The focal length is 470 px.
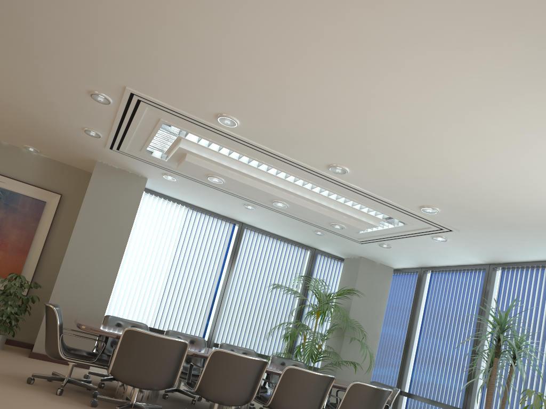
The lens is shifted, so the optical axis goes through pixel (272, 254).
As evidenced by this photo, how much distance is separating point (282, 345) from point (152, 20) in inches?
267

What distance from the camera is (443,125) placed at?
149 inches

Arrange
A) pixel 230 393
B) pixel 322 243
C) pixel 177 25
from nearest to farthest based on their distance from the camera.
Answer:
1. pixel 177 25
2. pixel 230 393
3. pixel 322 243

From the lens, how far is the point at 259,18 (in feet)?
10.1

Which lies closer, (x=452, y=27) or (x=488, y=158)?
(x=452, y=27)

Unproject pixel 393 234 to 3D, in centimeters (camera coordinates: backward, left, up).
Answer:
(-705, -181, 31)

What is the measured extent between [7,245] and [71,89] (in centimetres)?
360

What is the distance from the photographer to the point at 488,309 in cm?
718

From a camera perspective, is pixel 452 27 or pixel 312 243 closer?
pixel 452 27

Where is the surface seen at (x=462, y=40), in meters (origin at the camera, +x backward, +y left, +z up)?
(-2.81, -1.13, 1.28)

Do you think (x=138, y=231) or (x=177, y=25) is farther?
(x=138, y=231)

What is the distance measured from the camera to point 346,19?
2.89 metres

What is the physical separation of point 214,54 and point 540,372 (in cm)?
573

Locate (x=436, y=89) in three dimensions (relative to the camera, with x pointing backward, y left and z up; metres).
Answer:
(-3.34, -1.16, 1.17)

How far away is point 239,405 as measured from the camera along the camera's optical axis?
15.9 ft

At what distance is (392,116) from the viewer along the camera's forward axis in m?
3.85

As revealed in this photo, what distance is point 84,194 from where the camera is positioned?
312 inches

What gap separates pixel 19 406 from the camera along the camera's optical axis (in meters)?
4.00

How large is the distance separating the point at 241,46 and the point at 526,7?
72.4 inches

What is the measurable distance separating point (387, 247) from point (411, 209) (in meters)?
2.06

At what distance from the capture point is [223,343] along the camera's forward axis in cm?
707

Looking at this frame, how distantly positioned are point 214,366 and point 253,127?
2419 millimetres

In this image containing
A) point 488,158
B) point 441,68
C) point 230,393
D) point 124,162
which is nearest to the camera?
point 441,68
